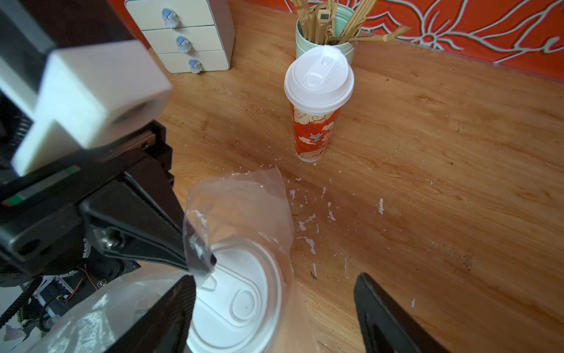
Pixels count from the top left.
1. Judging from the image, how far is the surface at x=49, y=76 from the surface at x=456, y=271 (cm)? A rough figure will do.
The real-world distance between the surface at x=49, y=76 and the surface at x=456, y=271 is approximately 47 cm.
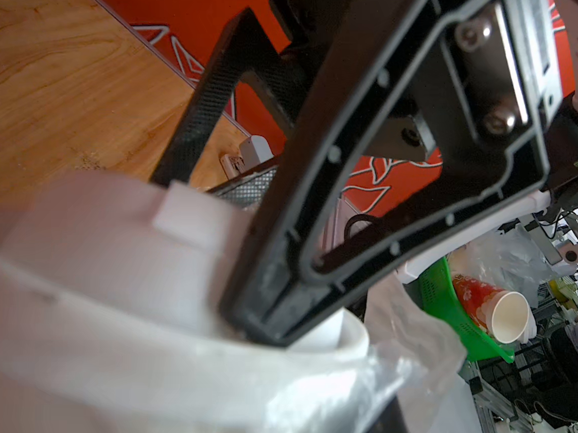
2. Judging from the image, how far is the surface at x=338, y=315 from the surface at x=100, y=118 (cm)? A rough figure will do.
The real-world distance between the surface at x=338, y=315 and the surface at x=100, y=118 is approximately 43 cm.
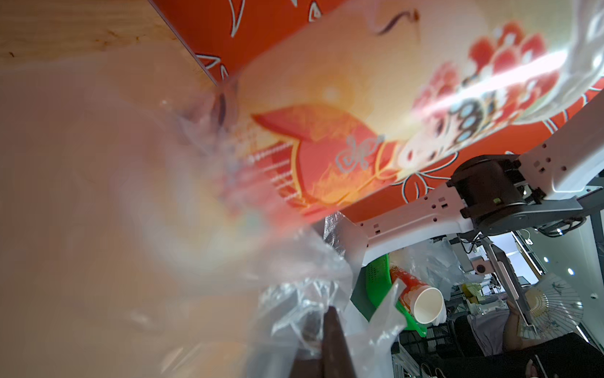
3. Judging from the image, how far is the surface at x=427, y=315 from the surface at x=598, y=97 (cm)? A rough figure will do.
The real-world distance between the surface at x=427, y=315 and the surface at x=598, y=97 is approximately 54 cm.
